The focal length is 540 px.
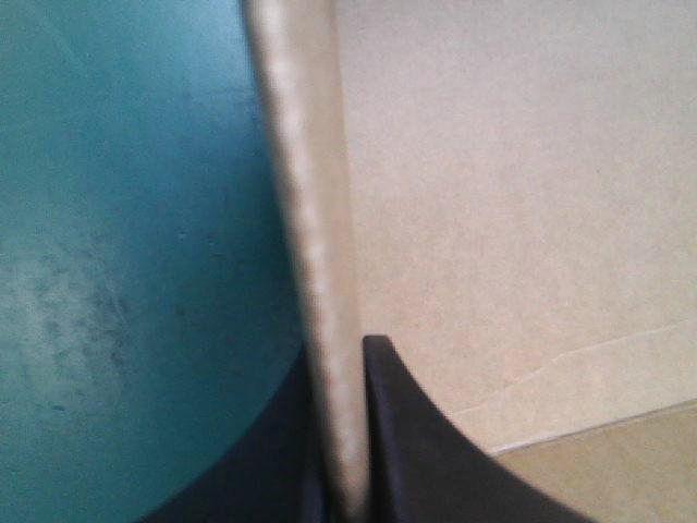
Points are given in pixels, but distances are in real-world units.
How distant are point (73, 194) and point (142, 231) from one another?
0.024m

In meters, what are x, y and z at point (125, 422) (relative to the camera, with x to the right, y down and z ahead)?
(-0.078, 0.067, 0.195)

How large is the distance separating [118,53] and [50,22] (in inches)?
0.84

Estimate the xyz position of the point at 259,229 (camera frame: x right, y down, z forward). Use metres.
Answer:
(-0.029, -0.002, 0.187)

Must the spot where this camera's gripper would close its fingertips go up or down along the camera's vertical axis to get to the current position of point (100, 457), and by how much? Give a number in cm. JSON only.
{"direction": "down", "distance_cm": 4.9}

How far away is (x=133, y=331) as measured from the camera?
0.622ft

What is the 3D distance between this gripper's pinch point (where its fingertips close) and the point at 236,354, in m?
0.086

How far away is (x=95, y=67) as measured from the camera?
6.76 inches

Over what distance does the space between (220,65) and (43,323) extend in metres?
0.106

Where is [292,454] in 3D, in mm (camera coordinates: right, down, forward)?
(-7, 30, 73)

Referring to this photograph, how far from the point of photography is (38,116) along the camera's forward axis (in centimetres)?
17.3

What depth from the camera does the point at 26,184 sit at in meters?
0.177

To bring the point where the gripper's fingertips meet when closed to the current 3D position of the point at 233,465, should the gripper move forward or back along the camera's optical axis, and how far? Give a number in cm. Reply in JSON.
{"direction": "back", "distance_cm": 4.9}

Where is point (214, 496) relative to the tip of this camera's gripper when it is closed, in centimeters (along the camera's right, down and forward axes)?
(-1.7, -0.1, -5.7)

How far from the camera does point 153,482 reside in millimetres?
200

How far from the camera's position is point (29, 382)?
0.189 m

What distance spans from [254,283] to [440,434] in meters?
0.122

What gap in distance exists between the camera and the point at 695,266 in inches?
7.62

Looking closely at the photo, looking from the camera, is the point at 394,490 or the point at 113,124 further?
the point at 113,124

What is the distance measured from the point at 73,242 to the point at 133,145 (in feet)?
0.127

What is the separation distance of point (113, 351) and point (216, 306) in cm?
3.9

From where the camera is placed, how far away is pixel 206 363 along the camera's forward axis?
0.195 meters

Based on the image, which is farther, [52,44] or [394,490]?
[52,44]

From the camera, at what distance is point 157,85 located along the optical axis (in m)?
0.175

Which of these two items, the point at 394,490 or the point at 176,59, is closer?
the point at 394,490
